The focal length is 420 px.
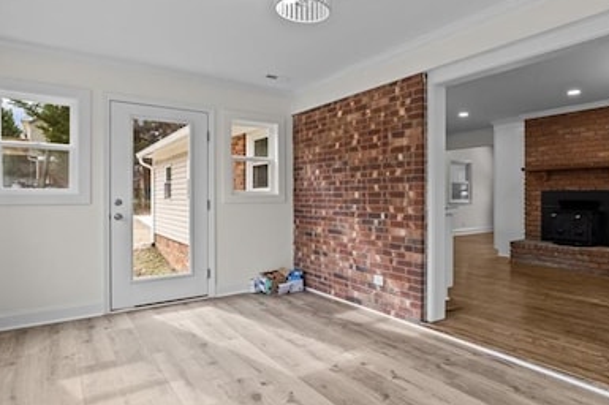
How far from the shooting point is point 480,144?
801cm

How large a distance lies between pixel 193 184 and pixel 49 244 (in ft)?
4.28

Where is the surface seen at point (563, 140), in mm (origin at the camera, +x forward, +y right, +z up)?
(5948, 4024, 970)

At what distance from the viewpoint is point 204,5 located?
291 centimetres

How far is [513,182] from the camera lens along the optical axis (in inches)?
273

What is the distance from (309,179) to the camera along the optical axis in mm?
4898

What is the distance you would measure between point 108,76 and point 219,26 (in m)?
1.50

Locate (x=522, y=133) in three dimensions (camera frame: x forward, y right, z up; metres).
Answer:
(6.76, 3.80, 1.19)

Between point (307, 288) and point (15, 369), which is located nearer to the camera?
point (15, 369)

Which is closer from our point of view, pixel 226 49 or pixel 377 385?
pixel 377 385

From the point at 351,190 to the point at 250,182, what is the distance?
136cm

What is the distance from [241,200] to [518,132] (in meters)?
4.99

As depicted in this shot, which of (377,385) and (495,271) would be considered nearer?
(377,385)

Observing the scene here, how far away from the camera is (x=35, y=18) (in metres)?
3.29

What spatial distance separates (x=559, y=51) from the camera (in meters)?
2.41

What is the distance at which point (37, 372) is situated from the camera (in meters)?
2.89

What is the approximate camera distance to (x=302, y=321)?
145 inches

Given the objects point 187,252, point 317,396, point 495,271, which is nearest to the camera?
point 317,396

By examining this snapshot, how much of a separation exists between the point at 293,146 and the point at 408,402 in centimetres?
354

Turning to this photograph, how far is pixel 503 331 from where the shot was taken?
3128 mm

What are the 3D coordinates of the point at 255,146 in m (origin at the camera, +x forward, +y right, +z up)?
(5.14, -0.54, 0.67)

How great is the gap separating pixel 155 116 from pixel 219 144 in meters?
0.66

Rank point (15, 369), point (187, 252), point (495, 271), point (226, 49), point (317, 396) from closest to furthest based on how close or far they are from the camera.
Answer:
point (317, 396) → point (15, 369) → point (226, 49) → point (187, 252) → point (495, 271)
